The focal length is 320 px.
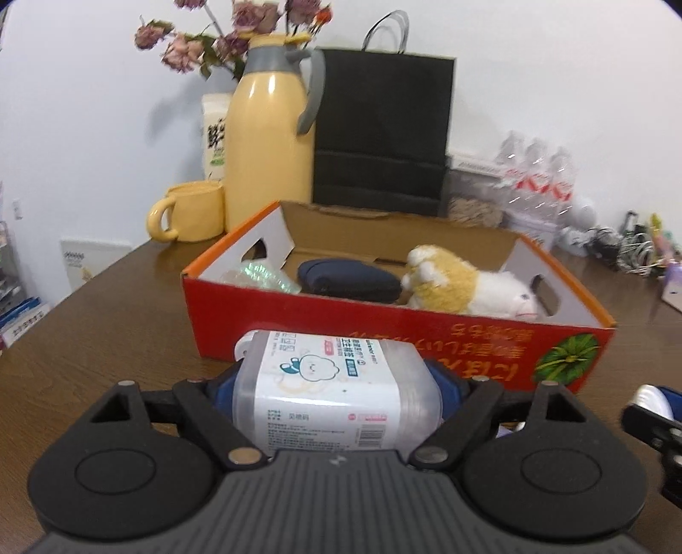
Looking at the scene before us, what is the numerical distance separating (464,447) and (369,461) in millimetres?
23

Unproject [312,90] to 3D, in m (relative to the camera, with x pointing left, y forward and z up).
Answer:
(0.035, 0.354, 0.249)

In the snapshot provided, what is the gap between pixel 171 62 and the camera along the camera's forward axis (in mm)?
364

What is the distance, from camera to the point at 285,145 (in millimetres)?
401

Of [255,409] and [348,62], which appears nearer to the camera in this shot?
[255,409]

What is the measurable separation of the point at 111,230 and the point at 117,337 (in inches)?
30.56

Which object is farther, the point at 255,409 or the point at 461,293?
the point at 461,293

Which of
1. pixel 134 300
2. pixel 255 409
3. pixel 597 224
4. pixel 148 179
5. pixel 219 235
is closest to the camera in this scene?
pixel 255 409

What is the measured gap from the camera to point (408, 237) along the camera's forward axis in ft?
1.294

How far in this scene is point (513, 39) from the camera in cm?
44.8

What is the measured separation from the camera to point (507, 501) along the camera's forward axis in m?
0.041

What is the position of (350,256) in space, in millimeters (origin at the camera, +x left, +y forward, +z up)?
(-15, 414, 36)

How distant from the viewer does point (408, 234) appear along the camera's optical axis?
39.3 cm

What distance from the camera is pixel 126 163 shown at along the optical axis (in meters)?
0.688

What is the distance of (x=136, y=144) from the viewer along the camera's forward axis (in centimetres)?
66.2

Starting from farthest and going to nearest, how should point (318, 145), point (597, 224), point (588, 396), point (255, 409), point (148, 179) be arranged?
point (148, 179), point (597, 224), point (318, 145), point (588, 396), point (255, 409)

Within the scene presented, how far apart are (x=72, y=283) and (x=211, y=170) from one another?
0.925 m

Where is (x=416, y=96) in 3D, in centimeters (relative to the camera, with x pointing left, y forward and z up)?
(-13.1, 46.0, 31.8)

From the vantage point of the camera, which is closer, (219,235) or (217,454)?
(217,454)

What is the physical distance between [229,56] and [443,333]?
580 mm

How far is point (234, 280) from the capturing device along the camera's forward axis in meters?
0.211

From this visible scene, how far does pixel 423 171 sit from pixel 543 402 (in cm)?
50.2

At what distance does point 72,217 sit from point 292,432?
117.0 cm
